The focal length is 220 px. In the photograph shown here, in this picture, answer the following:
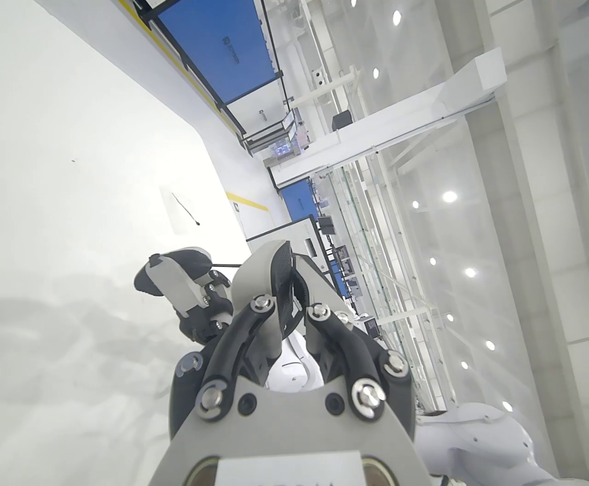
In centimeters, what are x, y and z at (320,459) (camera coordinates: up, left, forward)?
(-4.8, -0.8, 4.8)

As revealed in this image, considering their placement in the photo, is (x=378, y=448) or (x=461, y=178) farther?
(x=461, y=178)

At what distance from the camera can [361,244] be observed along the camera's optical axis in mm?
4701

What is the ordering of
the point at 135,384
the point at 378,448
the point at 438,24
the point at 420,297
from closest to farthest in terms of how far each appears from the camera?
the point at 378,448 < the point at 135,384 < the point at 438,24 < the point at 420,297

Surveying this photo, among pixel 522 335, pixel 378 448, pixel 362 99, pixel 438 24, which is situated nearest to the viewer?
pixel 378 448

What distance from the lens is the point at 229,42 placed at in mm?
2073

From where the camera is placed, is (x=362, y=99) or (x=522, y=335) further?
(x=362, y=99)

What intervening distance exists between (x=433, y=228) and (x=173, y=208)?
12.887 feet

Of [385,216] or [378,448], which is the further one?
[385,216]

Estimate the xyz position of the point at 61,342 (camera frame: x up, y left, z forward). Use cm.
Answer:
(-7.6, 20.4, 18.0)

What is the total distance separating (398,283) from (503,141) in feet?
9.977

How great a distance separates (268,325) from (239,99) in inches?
139.68

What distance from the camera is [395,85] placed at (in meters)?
3.002

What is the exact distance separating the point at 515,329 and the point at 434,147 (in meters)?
2.572

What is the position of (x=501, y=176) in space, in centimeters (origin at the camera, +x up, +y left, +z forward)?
(86.1, -228.2, 218.1)

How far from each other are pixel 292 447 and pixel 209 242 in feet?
1.592

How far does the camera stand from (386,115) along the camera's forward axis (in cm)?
255.5

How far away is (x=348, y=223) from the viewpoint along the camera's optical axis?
15.250 feet

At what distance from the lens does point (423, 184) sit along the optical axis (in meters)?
3.274

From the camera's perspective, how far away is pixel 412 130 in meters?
2.492

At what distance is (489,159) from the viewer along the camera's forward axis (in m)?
2.236

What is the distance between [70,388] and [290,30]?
4.669 metres

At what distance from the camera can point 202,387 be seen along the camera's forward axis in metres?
0.062
